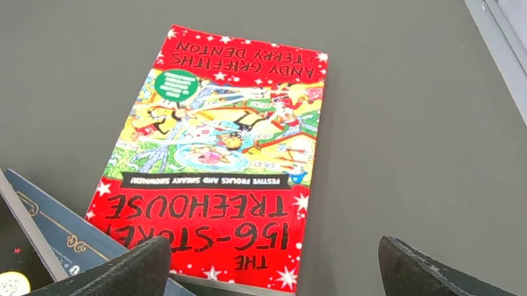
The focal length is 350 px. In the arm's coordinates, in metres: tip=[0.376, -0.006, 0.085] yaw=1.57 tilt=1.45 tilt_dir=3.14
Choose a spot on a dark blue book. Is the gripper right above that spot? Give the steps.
Dark blue book: at (82, 240)
Spot straight below the gripper: (273, 284)
Error right in the image ≈ -0.100 m
Error up in the image ≈ 0.016 m
Image right, in the arm's axes = (cos(yaw), sin(yaw)) = (cos(1.57), sin(1.57)) = (0.001, 1.000)
Image up, in the arm's axes = (-sin(yaw), cos(yaw)) = (-1.000, 0.001)
Move = error right * image right + error up * image up = -0.100 * (0.001, 1.000) + 0.016 * (-1.000, 0.001) = (-0.016, -0.100) m
Goal = tip + move = (0.376, -0.006) + (-0.016, -0.100) = (0.360, -0.106) m
Distance to move = sqrt((-0.016)^2 + (-0.100)^2) = 0.101 m
Lined up (within 0.02 m)? 0.101 >= 0.02, so no
